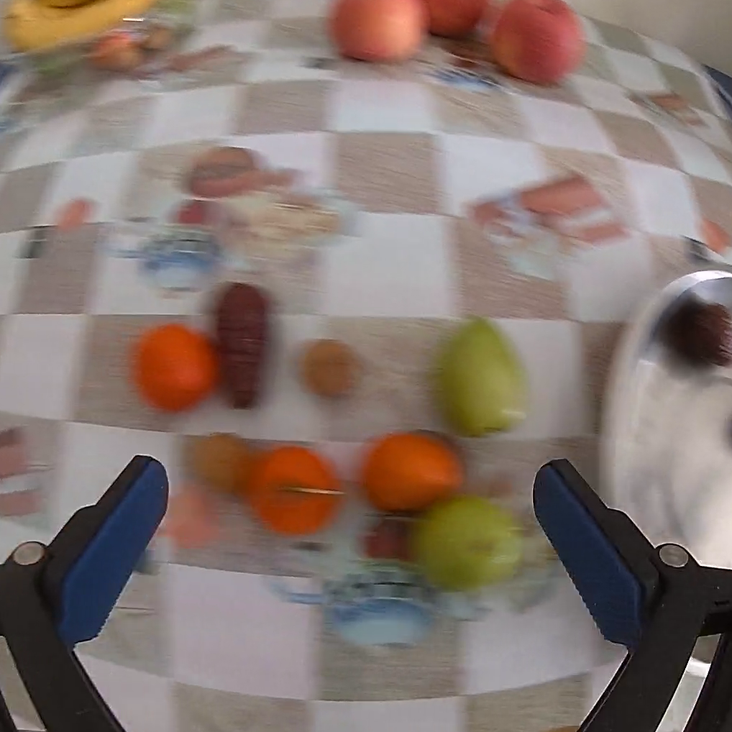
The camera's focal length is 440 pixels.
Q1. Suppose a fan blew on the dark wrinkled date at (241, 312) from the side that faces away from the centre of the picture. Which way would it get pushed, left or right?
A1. right

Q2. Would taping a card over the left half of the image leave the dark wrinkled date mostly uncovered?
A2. no

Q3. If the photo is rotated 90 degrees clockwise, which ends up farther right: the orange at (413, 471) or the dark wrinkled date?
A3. the dark wrinkled date

